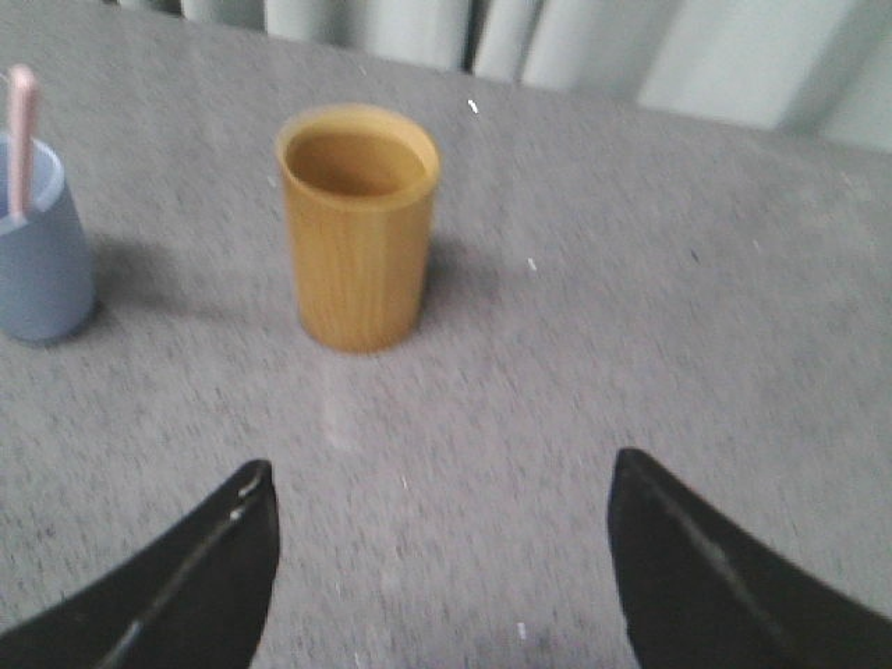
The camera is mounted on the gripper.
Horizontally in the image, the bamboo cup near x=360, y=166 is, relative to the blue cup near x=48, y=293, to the right.
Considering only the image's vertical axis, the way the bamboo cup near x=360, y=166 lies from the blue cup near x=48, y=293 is up.
